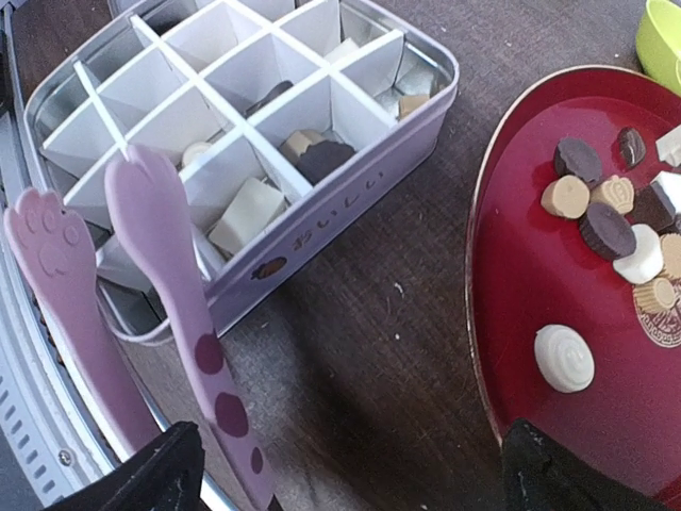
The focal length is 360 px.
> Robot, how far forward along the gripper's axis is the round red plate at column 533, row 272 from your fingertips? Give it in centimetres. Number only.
8.8
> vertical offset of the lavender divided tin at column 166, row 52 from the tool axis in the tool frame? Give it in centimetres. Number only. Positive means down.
-12.1
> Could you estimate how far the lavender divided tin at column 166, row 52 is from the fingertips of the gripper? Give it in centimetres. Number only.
19.3
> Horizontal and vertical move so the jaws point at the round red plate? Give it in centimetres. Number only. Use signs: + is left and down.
(-9.4, -1.0)
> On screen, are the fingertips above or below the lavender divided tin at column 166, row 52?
below
